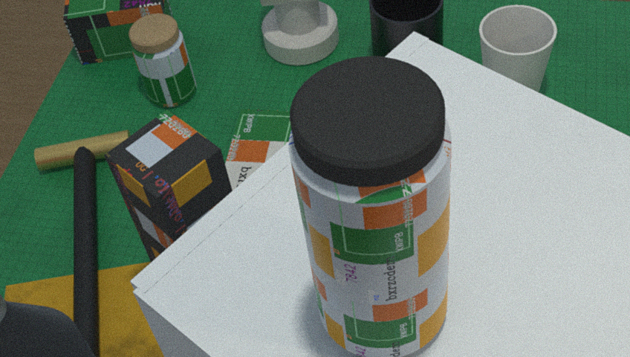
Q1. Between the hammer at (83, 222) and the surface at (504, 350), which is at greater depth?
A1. the hammer at (83, 222)

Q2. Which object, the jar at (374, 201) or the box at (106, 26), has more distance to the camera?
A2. the box

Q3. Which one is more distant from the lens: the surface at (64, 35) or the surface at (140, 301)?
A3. the surface at (64, 35)

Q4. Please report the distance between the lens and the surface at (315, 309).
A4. 46.6 centimeters

